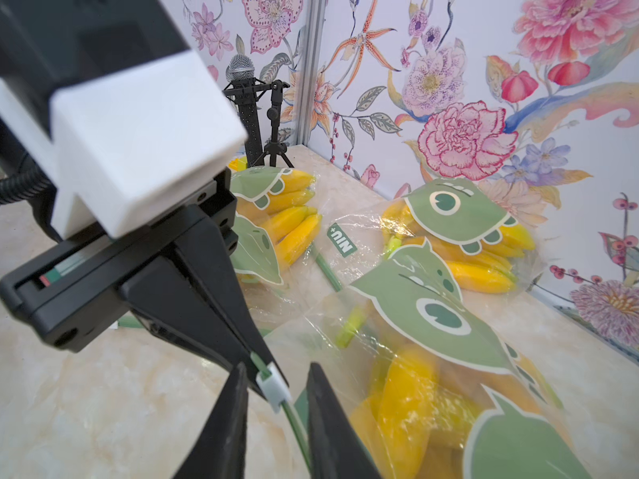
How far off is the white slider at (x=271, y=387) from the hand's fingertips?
approximately 0.5 inches

